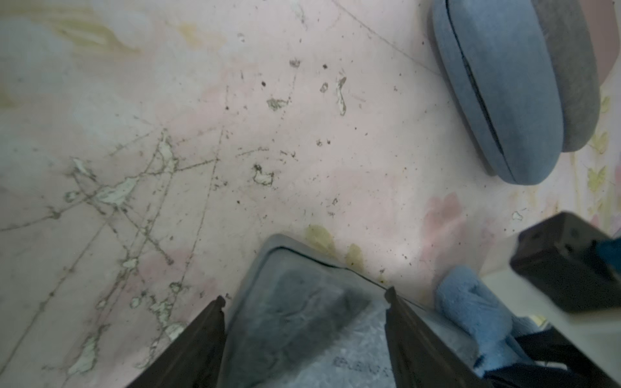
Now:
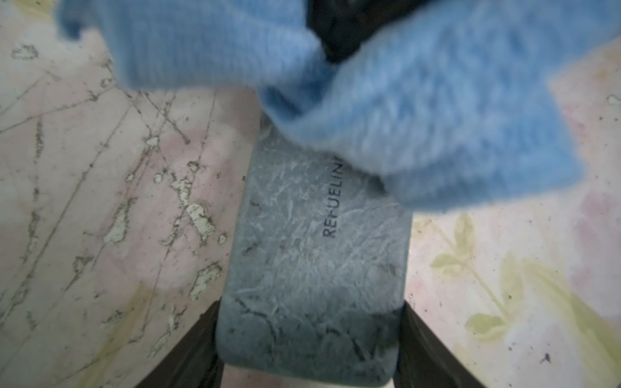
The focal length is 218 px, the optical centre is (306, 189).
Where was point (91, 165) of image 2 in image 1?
[51, 294]
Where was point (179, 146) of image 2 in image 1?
[160, 267]
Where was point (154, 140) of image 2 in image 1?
[131, 262]
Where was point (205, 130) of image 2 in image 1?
[190, 249]
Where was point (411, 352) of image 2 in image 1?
on the gripper
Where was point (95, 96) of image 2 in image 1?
[56, 213]
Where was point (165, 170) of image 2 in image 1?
[143, 293]
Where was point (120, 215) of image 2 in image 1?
[88, 344]
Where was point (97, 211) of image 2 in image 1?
[59, 343]
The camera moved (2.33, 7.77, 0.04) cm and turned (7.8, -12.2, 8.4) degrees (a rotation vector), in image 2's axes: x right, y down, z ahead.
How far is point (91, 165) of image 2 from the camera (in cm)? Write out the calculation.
Same point in image 1: (51, 294)
Lens distortion: small, but non-square pixels can throw off triangulation
Depth by eye ≈ 10.1 cm
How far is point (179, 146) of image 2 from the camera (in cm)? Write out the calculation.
Same point in image 1: (160, 267)
Lens distortion: small
Without the rotation = (160, 267) rotated by (-7.8, 12.2, -8.4) degrees = (227, 309)
Parallax in y = 309 - 146 = 163 px
Pixels from centre = 309 - 189 = 120 px
Depth = (focal length * move down - pixels from centre * move ahead) / parallax = (218 * 7.77 - 120 * 0.04) / 163 = (1693.86 - 4.8) / 163 = 1689.06 / 163 = 10.4 cm
